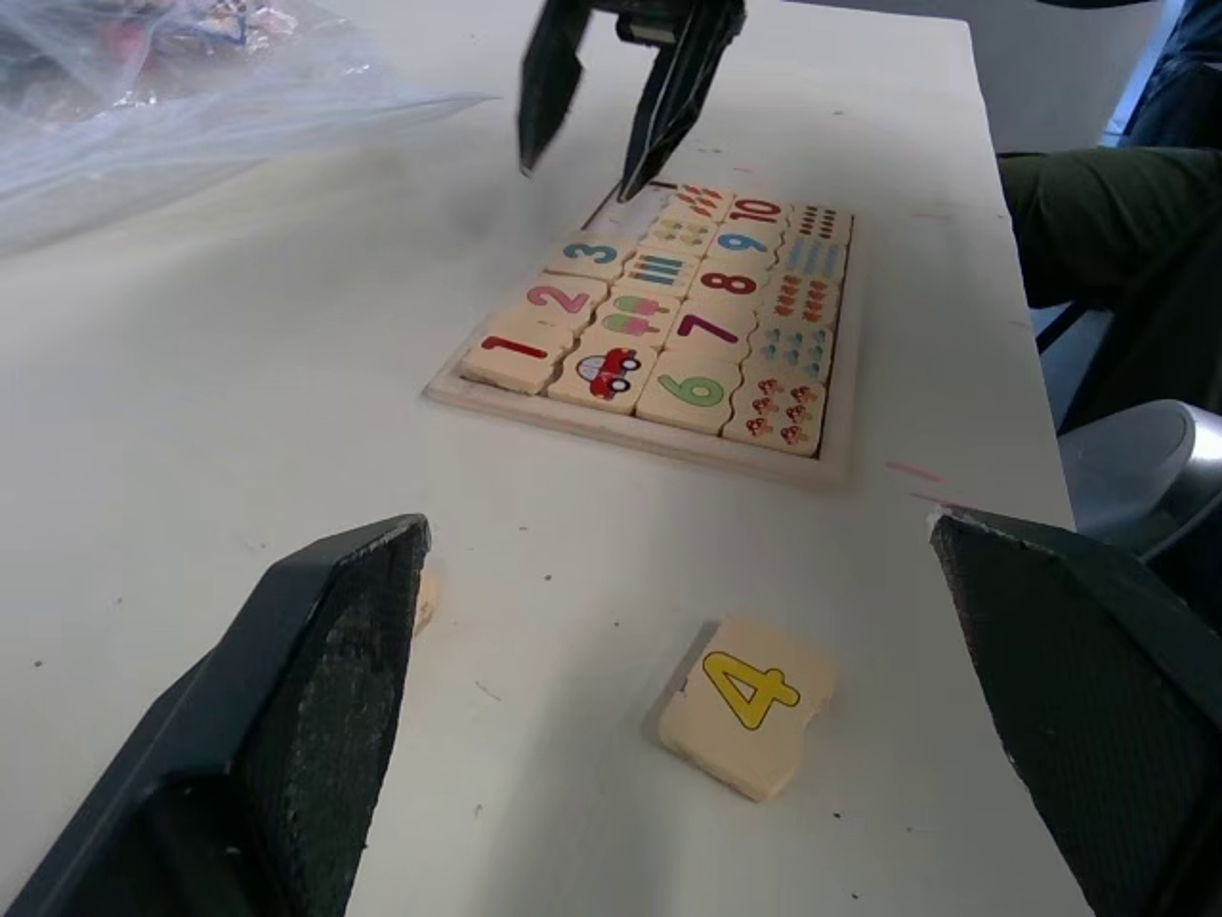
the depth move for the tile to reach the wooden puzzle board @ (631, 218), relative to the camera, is farther
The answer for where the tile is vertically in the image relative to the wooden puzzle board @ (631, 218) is down.
